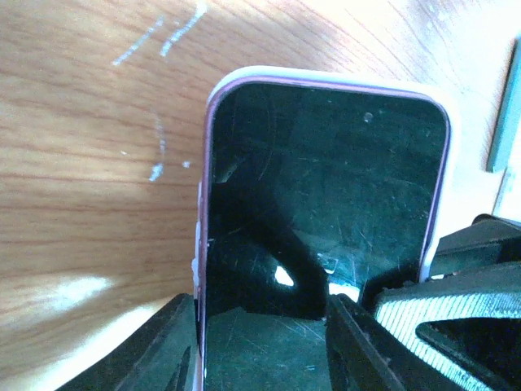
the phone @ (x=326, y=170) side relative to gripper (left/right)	right
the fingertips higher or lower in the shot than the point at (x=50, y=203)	lower
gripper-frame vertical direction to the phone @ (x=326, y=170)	up
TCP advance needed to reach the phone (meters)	0.016
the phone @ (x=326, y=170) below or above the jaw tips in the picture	above
